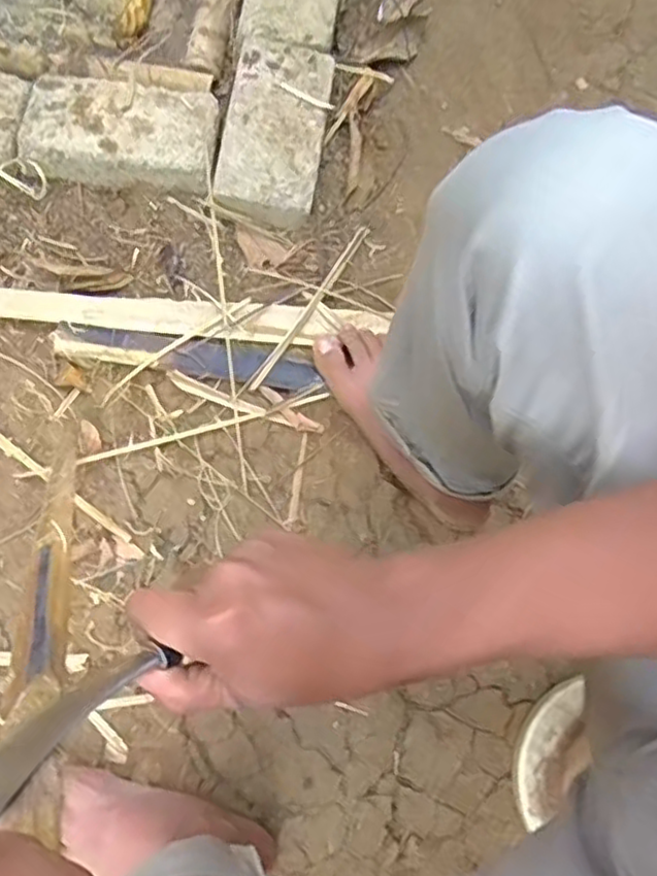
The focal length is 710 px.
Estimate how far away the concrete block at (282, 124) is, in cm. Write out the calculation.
Opposite edges: (289, 46), (258, 222)
True span ≈ 20.1 cm
Span in the image = √((289 − 258)² + (222 − 46)²) = 179 px
Distance = focal length × true span ÷ span in the image = 710 × 20.1 ÷ 179 = 79.7 cm
